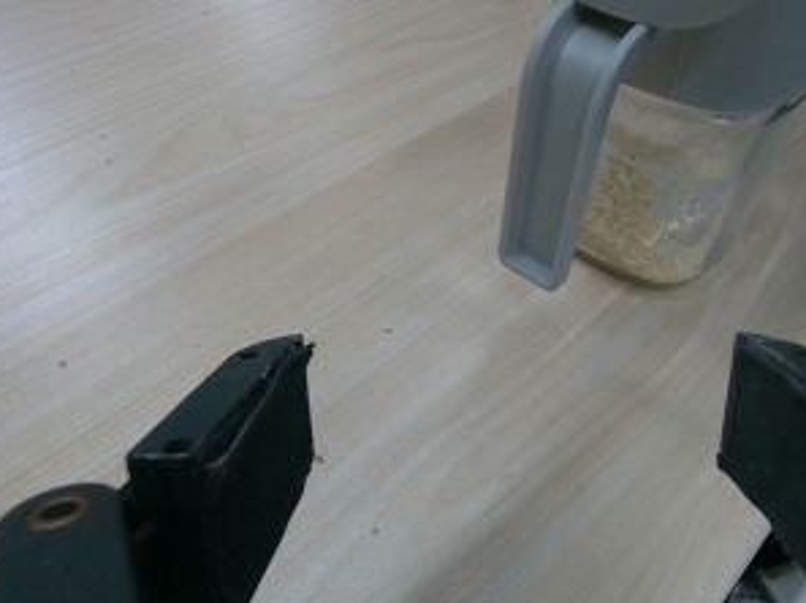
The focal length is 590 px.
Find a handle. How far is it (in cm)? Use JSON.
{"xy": [590, 44], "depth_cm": 13.3}
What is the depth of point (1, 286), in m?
0.20
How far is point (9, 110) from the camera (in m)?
0.27
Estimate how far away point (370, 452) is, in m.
0.17
